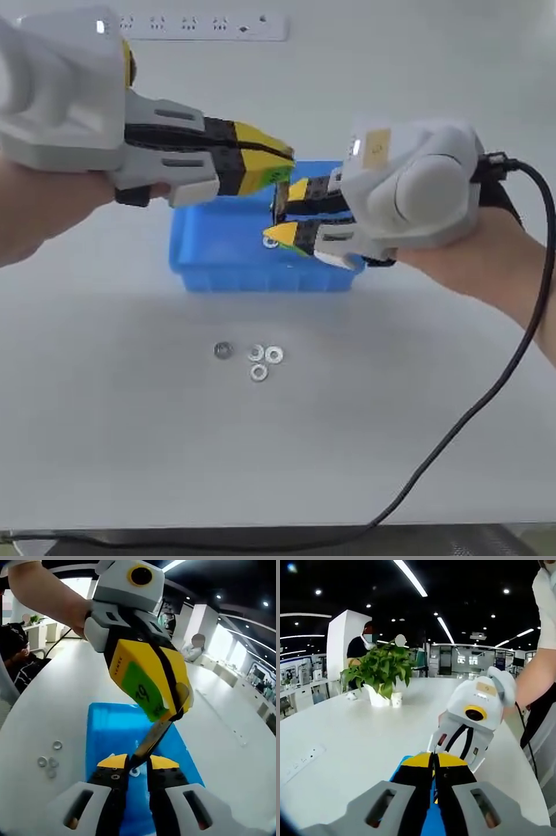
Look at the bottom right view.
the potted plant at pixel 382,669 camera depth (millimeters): 473
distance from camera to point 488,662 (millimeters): 4403
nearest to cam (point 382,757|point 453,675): point 382,757
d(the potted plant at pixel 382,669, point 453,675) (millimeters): 4810
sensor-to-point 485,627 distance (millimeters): 3526
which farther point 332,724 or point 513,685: point 332,724
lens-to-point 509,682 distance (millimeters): 128
